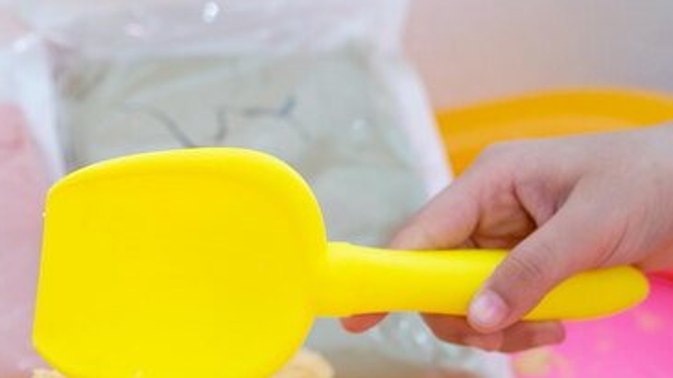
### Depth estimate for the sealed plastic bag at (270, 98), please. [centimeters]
around 83.2 centimeters

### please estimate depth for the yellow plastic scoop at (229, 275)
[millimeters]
around 618 millimeters

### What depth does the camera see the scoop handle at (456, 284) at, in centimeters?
around 63.5 centimeters

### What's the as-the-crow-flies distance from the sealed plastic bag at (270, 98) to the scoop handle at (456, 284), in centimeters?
around 22.5 centimeters

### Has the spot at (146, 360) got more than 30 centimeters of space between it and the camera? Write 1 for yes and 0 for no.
1

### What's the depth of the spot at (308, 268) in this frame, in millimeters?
around 616 millimeters

